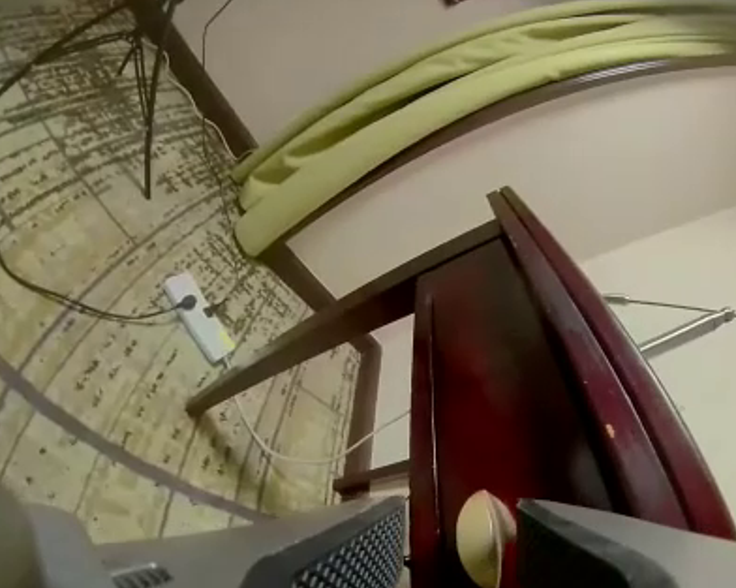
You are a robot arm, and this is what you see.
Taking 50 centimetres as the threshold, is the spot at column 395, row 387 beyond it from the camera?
Yes.
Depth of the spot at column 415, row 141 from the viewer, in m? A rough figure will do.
0.77 metres.
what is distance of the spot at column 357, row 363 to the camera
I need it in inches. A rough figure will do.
48 inches.
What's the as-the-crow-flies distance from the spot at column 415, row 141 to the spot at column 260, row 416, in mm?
850 millimetres.
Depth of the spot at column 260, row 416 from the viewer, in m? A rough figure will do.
0.75 metres.
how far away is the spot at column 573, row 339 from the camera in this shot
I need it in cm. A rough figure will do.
10 centimetres.
